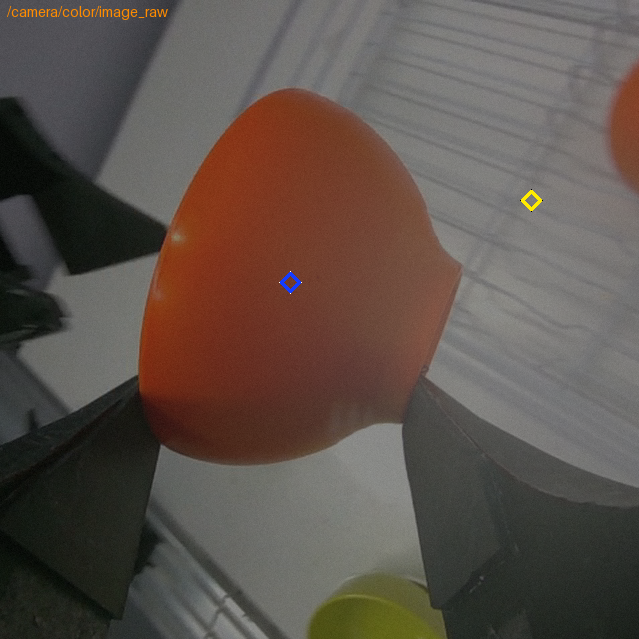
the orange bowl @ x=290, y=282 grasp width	7 cm.
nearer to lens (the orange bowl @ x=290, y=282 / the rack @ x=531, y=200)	The orange bowl.
